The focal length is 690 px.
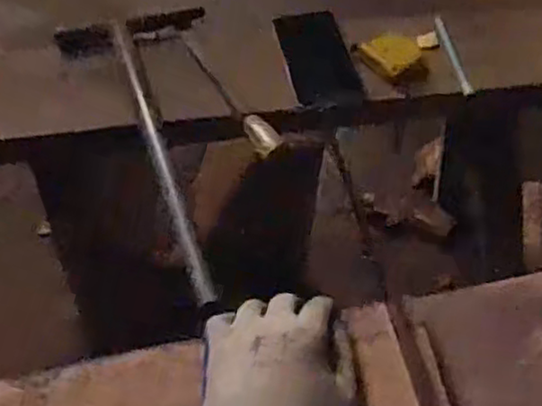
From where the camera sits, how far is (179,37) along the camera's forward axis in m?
0.768

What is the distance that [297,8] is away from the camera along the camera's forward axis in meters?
0.799

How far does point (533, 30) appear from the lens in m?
0.788

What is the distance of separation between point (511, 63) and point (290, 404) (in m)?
0.560

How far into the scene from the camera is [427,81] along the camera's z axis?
2.532 feet

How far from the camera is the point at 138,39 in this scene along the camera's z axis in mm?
756

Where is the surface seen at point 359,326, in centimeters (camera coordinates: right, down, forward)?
(6.7, 9.3, 51.6)

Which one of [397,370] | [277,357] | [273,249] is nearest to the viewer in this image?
[277,357]

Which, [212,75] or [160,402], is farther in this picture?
[212,75]

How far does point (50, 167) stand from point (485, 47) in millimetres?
513

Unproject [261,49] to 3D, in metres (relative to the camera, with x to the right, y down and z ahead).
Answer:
(-0.010, -0.170, 0.771)

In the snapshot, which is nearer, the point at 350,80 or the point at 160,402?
the point at 160,402

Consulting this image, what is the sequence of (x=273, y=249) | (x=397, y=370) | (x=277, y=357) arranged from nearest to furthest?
(x=277, y=357) → (x=397, y=370) → (x=273, y=249)

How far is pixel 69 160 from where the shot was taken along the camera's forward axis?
29.44 inches

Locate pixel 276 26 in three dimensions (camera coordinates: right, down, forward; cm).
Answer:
(0.7, -20.0, 78.6)

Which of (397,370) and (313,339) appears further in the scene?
(397,370)

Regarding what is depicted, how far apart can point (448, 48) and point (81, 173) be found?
43.2 centimetres

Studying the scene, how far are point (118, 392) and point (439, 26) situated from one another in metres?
0.546

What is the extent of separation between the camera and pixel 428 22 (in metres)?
0.795

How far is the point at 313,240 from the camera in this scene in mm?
766

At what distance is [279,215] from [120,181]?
18.5 cm

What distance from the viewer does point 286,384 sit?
424mm

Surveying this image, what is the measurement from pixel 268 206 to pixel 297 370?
12.77 inches
